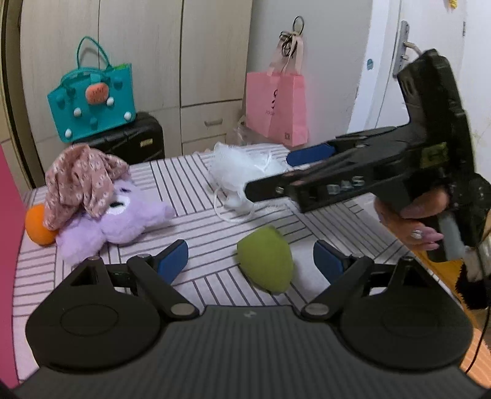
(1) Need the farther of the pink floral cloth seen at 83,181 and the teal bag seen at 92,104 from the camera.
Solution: The teal bag sits farther back.
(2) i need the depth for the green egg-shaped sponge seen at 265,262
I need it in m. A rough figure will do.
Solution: The green egg-shaped sponge seen at 265,262 sits about 0.16 meters away.
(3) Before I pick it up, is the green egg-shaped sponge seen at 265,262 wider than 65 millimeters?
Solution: no
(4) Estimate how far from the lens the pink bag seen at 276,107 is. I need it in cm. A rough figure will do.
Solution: 82 centimeters from the camera.
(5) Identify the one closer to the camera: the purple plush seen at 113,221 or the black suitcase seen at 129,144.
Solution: The purple plush is nearer the lens.
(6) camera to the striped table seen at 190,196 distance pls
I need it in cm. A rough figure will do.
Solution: Estimated at 25 centimeters.
